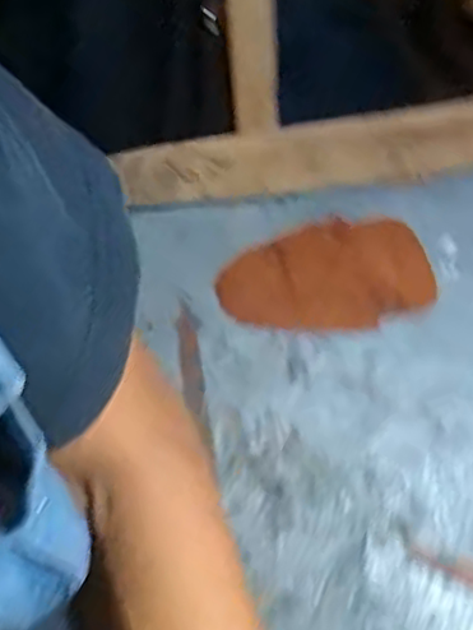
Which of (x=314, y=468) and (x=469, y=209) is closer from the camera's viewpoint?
(x=314, y=468)

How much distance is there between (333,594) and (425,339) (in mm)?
190

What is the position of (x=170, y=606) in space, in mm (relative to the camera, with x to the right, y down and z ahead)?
(-25, 110, 321)

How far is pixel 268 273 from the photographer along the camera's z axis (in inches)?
24.65

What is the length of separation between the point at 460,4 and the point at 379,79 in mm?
250

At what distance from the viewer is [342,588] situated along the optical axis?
1.634 feet

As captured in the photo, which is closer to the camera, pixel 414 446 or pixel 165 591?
pixel 165 591

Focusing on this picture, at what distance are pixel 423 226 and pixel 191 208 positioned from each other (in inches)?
7.56

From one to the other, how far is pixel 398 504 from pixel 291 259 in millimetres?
205

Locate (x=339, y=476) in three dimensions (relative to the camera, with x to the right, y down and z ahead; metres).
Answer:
(0.068, 0.104, 0.537)

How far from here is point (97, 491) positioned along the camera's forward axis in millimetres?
321

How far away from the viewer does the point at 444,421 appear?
1.807ft

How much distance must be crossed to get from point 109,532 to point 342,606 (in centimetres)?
22.2

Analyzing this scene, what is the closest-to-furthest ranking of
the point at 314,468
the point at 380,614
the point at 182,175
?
the point at 380,614 → the point at 314,468 → the point at 182,175

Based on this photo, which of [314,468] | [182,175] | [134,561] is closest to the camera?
[134,561]

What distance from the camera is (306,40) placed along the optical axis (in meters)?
1.36

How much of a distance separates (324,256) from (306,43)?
0.86 metres

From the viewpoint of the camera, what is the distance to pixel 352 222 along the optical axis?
25.19 inches

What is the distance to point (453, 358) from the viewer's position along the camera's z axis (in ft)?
1.89

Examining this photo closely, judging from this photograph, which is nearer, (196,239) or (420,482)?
(420,482)

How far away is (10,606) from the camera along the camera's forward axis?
281mm

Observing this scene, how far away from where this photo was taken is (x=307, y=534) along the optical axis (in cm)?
51.8

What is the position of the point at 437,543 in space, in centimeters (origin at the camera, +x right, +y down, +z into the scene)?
(12.6, 14.0, 51.4)
